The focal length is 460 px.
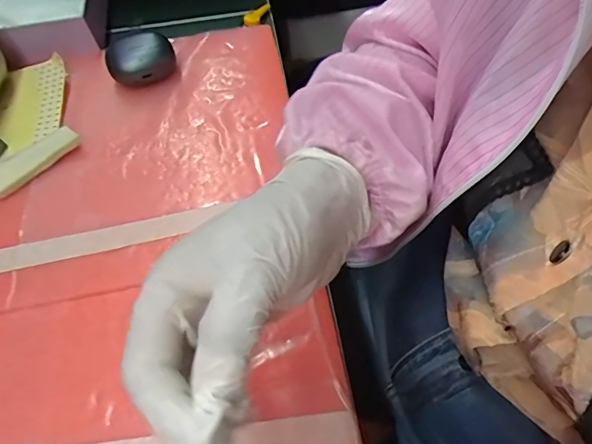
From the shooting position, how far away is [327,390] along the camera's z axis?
26.5 centimetres

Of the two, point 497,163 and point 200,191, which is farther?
point 200,191

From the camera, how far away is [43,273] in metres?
0.323

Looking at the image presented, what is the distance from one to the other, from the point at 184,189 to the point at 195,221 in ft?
0.109

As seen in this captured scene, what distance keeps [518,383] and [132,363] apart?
0.655 ft

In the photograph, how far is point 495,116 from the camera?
21.3cm

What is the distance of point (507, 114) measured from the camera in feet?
0.684

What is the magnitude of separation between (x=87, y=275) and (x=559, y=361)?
0.931 ft

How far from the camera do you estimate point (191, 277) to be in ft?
0.594

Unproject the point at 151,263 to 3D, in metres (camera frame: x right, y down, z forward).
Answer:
(-0.097, 0.027, 0.319)

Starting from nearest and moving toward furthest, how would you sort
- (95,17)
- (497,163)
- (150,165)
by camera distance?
(497,163)
(150,165)
(95,17)

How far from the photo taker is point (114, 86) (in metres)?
0.419

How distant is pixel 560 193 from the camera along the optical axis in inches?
7.35

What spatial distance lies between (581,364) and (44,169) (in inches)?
14.64

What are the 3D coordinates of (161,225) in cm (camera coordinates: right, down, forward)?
(-9.5, 0.2, 33.7)

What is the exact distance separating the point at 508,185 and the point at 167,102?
0.300 metres

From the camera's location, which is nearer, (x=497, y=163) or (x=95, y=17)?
(x=497, y=163)

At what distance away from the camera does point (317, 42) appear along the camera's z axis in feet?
3.130

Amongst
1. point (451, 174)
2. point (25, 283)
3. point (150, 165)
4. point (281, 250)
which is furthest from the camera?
point (150, 165)

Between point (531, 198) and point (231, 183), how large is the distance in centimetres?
21.5

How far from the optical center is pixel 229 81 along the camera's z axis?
417 millimetres

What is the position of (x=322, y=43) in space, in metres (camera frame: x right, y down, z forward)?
(0.056, -0.371, 0.959)

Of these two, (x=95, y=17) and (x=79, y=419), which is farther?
(x=95, y=17)
